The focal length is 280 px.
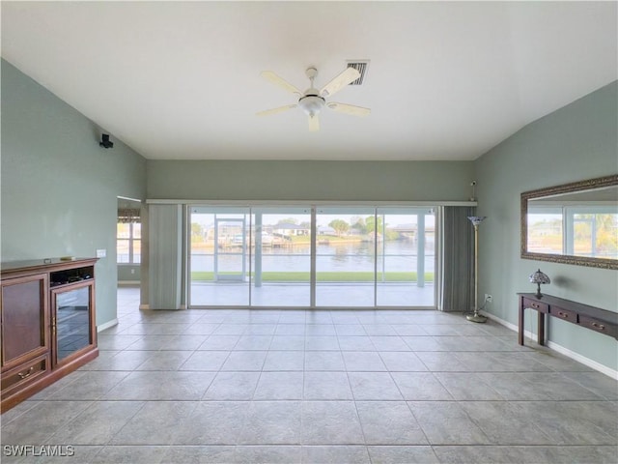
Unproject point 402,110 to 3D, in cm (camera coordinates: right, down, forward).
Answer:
(130, -168, 394)

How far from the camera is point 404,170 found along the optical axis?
5.57 metres

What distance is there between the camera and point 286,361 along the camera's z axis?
11.1 ft

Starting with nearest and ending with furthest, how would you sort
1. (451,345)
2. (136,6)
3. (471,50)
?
(136,6), (471,50), (451,345)

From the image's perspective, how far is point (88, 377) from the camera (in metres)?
3.01

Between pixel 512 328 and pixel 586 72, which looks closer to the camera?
pixel 586 72

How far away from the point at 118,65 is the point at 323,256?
14.0 feet

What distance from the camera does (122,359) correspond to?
343cm

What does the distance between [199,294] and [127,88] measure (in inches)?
154

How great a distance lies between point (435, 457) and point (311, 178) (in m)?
4.52

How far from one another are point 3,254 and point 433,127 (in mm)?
5578

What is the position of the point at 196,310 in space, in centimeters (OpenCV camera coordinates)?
(-220, 154, 554)

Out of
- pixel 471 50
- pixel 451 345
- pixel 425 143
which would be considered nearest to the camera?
pixel 471 50

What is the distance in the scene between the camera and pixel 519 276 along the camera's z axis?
441 centimetres

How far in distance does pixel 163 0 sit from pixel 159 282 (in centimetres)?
463

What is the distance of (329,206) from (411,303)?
264 centimetres

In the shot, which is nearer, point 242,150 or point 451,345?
point 451,345

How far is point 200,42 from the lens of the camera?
2.76m

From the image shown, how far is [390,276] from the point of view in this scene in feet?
21.2

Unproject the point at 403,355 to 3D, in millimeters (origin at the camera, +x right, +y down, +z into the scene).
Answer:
(1182, 1546, 3562)

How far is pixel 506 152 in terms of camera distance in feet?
15.3

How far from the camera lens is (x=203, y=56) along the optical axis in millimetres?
2947
